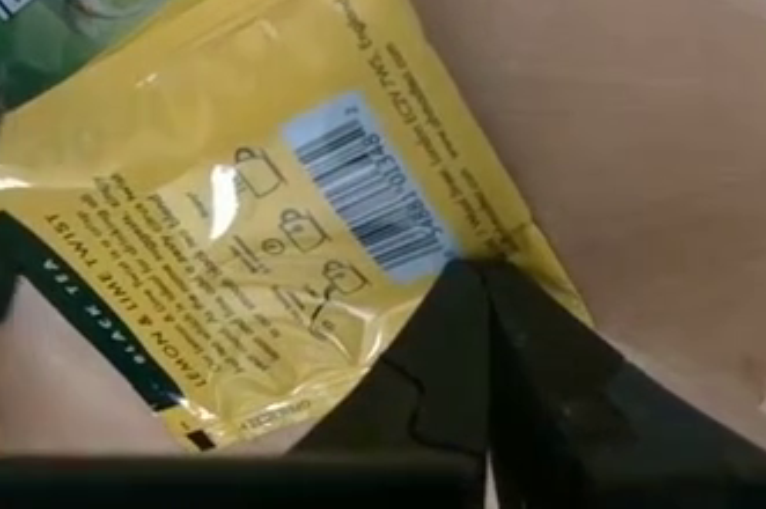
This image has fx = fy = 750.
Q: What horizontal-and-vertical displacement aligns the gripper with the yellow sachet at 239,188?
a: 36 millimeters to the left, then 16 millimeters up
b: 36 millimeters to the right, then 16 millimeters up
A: a
